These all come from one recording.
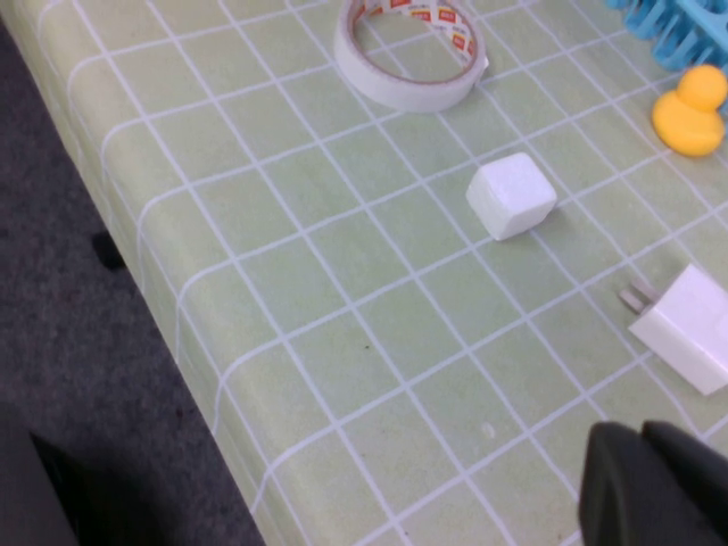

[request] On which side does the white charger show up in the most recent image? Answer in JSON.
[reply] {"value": "right"}
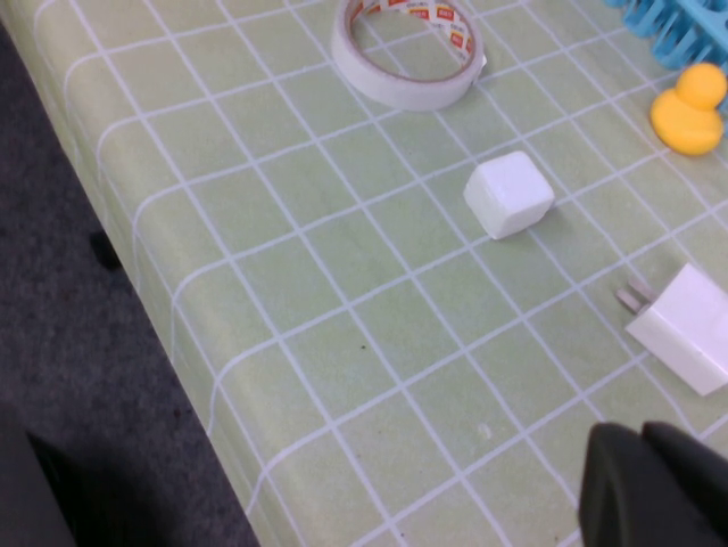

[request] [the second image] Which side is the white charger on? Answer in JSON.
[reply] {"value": "right"}
